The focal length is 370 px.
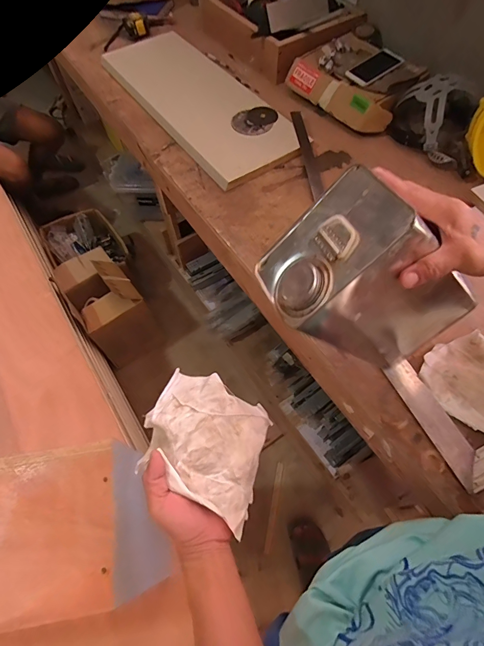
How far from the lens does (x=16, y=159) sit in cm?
128.5

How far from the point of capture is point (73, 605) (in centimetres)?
48.0

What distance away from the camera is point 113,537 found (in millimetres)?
521

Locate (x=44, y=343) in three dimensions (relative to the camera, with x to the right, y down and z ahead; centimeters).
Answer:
(-55.4, 5.8, 103.3)

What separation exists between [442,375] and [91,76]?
1120mm

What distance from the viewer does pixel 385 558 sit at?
1.318ft

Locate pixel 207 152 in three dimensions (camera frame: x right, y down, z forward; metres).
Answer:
(-0.077, -0.382, 0.824)

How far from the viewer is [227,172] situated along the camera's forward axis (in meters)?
0.799

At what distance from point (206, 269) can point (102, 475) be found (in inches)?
33.74

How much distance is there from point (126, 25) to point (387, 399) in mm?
1209

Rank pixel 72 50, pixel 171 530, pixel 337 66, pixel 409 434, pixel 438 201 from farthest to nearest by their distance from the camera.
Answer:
pixel 72 50 > pixel 337 66 > pixel 409 434 > pixel 171 530 > pixel 438 201

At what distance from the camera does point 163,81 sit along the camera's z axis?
93.5 centimetres

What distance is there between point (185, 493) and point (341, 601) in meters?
0.200

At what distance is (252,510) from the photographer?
127.4 centimetres

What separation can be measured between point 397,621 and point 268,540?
3.432 ft

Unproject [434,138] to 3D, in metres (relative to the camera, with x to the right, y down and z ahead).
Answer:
(0.417, -0.399, 0.796)

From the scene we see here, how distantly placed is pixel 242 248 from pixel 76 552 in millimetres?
563

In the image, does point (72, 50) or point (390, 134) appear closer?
point (390, 134)

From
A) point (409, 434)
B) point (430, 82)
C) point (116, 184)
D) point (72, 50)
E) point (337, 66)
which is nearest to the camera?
point (409, 434)

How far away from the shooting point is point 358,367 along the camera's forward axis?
60.2cm

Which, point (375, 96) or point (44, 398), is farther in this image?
point (44, 398)

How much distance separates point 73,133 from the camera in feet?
6.080

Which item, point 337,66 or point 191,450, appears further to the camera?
point 337,66
